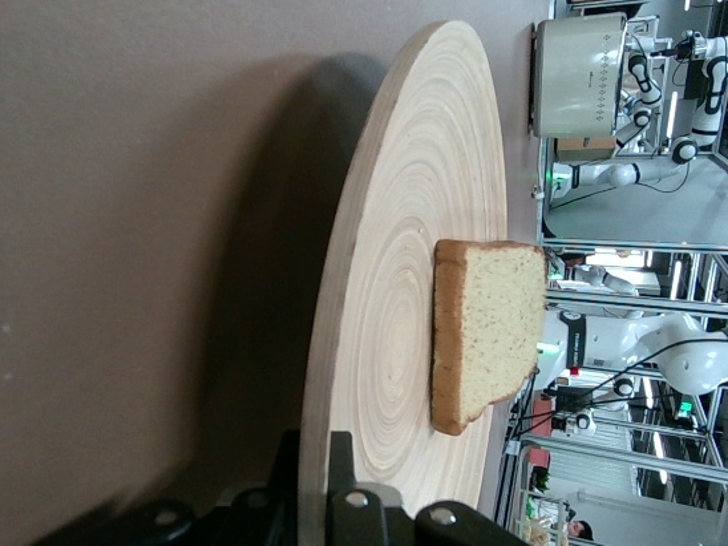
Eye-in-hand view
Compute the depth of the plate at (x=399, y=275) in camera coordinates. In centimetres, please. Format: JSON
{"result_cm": 24.8}
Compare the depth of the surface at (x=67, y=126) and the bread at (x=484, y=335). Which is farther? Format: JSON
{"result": "bread at (x=484, y=335)"}
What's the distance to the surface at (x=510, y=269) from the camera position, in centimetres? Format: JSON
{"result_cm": 34.0}
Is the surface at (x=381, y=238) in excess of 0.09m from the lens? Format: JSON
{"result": true}
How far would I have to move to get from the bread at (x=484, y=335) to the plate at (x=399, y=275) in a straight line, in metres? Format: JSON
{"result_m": 0.099}
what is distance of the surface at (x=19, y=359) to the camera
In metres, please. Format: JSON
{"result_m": 0.087}
